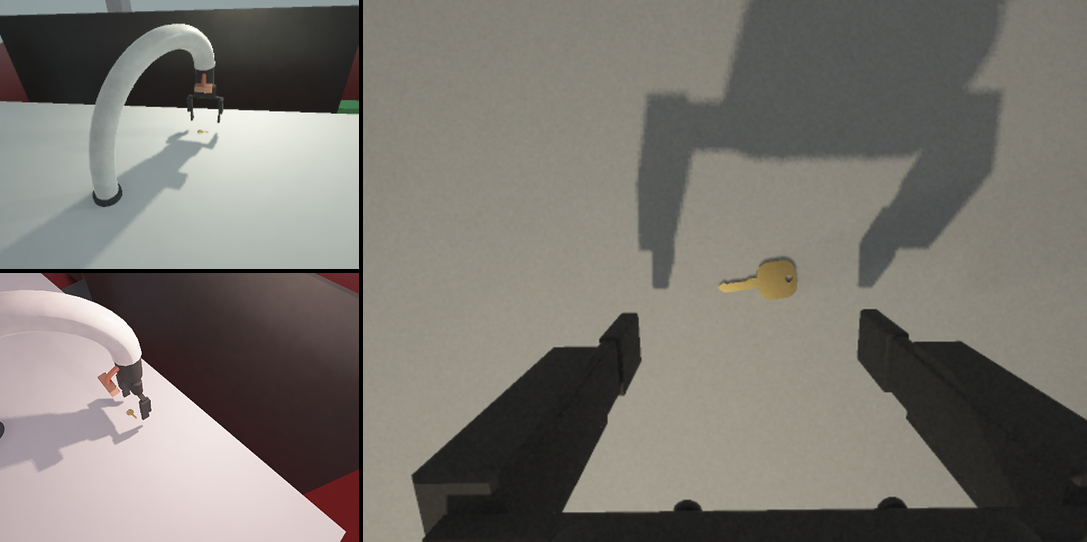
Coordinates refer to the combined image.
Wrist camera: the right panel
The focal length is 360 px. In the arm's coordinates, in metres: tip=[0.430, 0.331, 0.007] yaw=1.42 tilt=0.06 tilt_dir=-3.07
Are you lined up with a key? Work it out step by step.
Key: pixel (768, 281)
Where the gripper would land: (744, 310)
Gap right in the picture ≈ 0.012 m
Gap up in the picture ≈ 0.018 m
Picture right, in the arm's axes = (cos(yaw), sin(yaw)) = (cos(1.42), sin(1.42)) = (0.150, 0.989)
Picture up, in the arm's axes = (-sin(yaw), cos(yaw)) = (-0.989, 0.150)
Move = gap right × picture right + gap up × picture up = 0.012 × (0.150, 0.989) + 0.018 × (-0.989, 0.150) = (-0.016, 0.015) m
New position = tip + move = (0.430, 0.331) + (-0.016, 0.015) = (0.414, 0.346) m
Length of the move = √((-0.016)² + 0.015²) = 0.022 m
Lined up (within 0.02 m)? 0.022 ≥ 0.02, so no
